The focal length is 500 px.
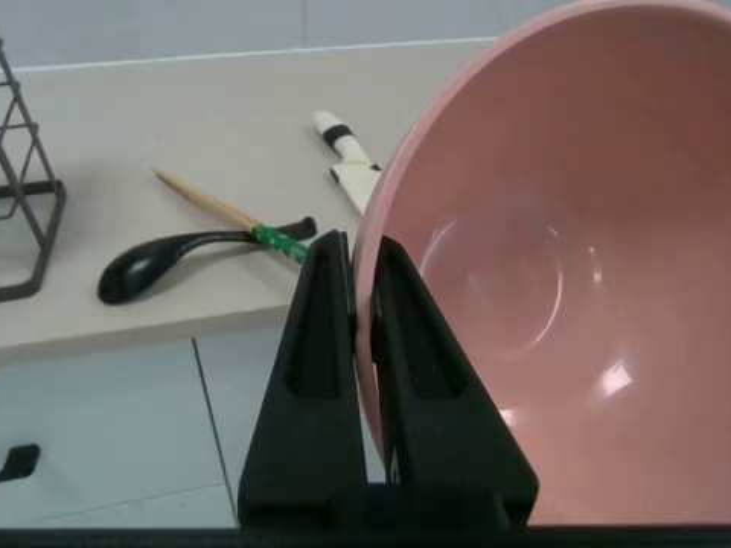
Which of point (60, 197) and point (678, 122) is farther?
point (60, 197)

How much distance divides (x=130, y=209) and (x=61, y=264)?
8.2cm

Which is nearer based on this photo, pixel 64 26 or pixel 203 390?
pixel 203 390

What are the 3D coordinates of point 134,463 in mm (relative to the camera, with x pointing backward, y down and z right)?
(-409, 162, -197)

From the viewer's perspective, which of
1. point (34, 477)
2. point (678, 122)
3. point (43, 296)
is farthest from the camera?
point (34, 477)

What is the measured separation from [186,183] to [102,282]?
5.57 inches

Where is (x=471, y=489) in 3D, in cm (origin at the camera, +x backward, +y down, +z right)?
(-6.3, 2.7, 1.3)

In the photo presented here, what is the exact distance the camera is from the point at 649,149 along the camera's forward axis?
0.506 ft

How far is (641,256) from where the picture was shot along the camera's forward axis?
171 millimetres

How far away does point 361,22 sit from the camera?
2.718ft

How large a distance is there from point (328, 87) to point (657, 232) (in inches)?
23.09

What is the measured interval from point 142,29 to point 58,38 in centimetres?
12.2

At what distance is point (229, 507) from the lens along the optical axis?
0.491 m

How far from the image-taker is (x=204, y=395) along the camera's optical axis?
0.378m

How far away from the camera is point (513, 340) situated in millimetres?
170

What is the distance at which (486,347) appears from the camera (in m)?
0.168

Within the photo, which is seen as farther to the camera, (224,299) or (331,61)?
(331,61)

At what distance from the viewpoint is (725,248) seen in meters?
0.161

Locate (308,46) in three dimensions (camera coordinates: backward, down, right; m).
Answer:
(-0.828, -0.374, -0.097)

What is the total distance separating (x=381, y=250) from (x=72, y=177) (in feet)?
1.508

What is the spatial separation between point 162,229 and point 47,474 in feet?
0.742

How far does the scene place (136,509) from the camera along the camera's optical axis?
454 mm

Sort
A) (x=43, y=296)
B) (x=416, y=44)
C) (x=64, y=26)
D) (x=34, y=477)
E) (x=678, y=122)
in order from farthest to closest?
(x=416, y=44)
(x=64, y=26)
(x=34, y=477)
(x=43, y=296)
(x=678, y=122)
